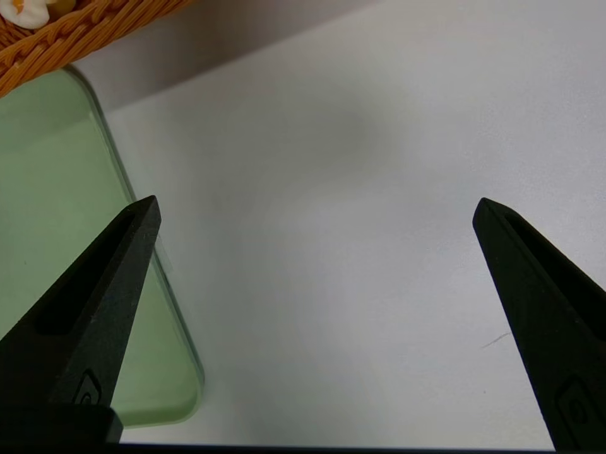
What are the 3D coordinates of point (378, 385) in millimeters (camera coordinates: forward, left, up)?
(275, -50, -106)

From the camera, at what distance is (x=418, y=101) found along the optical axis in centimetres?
22.6

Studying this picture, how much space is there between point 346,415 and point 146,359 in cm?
15.3

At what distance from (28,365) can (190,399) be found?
27.0cm

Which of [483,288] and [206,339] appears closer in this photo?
[483,288]

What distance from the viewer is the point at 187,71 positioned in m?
0.244

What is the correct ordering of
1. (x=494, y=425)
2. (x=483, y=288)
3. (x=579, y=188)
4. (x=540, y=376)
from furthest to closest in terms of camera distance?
(x=494, y=425)
(x=483, y=288)
(x=579, y=188)
(x=540, y=376)

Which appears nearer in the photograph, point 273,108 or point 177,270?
point 273,108

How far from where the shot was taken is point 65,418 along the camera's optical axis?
0.055 m

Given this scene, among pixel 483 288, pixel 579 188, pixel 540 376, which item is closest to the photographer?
pixel 540 376

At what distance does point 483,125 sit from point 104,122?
0.755ft

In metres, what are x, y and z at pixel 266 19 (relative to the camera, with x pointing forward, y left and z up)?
(0.229, 0.021, 0.117)

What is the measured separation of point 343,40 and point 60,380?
215 millimetres

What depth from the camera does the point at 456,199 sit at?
0.236 metres

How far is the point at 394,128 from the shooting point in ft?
0.760

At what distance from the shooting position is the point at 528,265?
0.093m

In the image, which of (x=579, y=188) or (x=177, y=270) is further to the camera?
(x=177, y=270)

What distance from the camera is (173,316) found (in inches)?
11.22

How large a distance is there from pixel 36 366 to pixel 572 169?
0.814 ft

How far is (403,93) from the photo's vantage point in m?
0.226

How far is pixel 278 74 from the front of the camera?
0.771ft

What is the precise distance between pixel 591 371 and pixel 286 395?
9.65 inches

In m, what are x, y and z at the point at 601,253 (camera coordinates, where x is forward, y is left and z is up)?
(0.230, -0.162, -0.014)
